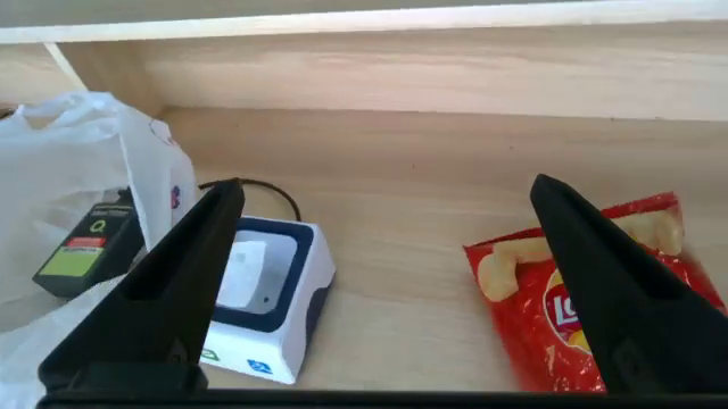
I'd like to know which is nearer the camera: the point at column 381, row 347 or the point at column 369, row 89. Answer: The point at column 381, row 347.
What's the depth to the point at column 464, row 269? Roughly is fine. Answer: 342 mm.
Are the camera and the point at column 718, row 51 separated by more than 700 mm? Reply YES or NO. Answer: NO.
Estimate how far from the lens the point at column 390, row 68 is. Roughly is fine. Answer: 469 mm.
